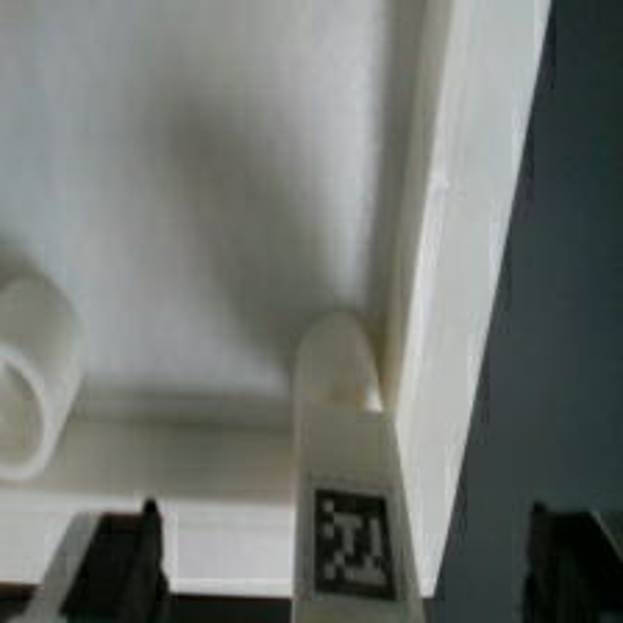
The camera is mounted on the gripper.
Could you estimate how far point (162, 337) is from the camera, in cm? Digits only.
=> 18
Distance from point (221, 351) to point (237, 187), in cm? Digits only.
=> 4
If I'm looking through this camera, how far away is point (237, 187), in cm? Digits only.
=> 16
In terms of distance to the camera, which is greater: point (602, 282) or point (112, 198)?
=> point (602, 282)
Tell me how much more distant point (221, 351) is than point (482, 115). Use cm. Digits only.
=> 5
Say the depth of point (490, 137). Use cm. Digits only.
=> 14
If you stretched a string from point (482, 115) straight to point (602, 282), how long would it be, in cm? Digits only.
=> 10
